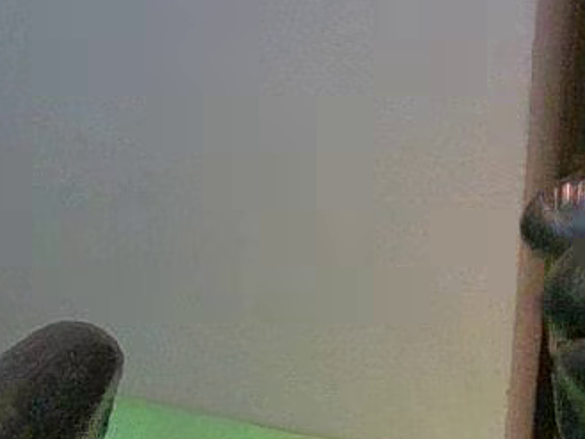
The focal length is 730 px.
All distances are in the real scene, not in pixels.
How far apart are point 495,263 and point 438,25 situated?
0.583 feet

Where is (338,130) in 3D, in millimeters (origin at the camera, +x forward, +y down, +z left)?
(565, -66, -35)

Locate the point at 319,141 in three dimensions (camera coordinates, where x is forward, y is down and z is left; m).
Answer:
(0.572, -0.059, -0.021)

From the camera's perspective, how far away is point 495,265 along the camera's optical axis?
1.800 ft

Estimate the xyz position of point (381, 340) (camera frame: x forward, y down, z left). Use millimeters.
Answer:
(593, 101, -74)

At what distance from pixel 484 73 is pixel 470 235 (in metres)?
0.117

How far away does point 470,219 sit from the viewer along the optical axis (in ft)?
1.792

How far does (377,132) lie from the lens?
21.86 inches

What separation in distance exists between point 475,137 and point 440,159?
29mm

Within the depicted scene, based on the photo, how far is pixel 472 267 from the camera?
0.555 m

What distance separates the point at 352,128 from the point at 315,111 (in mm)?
32

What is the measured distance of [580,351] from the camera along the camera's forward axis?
9.6 centimetres

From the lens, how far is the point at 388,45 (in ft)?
1.768

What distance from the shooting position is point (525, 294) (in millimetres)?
550

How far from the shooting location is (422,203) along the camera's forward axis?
55.6cm

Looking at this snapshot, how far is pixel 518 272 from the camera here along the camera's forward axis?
0.545m
